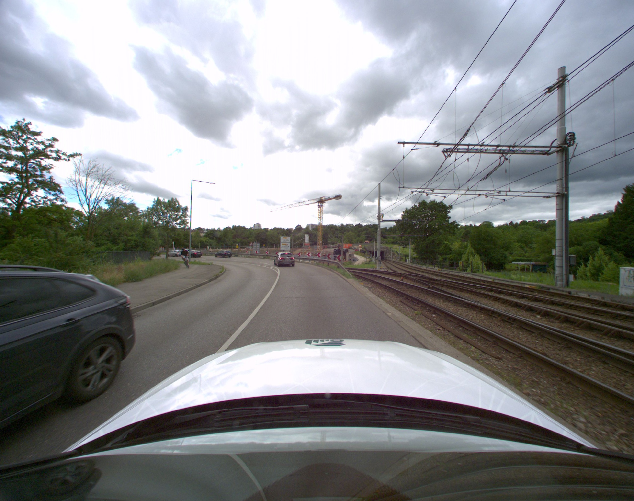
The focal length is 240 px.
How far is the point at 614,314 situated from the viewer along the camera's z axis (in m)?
6.35

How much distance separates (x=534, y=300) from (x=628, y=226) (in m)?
65.7

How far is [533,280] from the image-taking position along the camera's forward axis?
47.0 feet

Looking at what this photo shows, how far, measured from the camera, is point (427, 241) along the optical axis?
70044 millimetres

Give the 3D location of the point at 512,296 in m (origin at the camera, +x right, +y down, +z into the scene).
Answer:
(7.97, 1.94, 9.92)

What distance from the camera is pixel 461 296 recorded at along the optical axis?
8605mm

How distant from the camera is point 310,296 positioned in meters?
8.77

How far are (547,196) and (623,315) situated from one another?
888 cm

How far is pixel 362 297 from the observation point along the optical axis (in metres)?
8.45

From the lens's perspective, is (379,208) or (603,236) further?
(603,236)

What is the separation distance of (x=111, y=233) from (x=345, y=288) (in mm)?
24747

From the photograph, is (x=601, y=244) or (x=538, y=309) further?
(x=601, y=244)

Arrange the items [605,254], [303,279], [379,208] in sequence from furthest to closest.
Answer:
[605,254] > [379,208] > [303,279]

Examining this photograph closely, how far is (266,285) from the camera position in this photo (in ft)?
39.5

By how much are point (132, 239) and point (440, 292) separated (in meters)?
25.3

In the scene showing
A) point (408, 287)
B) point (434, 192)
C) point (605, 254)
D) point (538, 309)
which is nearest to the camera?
point (538, 309)

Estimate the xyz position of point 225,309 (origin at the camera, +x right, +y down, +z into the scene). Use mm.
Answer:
(-2827, 1740, 6965)

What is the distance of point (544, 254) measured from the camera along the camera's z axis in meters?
55.9

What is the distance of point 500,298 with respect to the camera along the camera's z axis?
28.1 feet

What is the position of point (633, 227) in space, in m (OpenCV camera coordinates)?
(60.12, -4.17, 45.75)

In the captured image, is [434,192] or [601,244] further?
[601,244]

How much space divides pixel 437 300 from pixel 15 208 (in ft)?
108

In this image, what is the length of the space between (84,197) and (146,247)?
6277mm
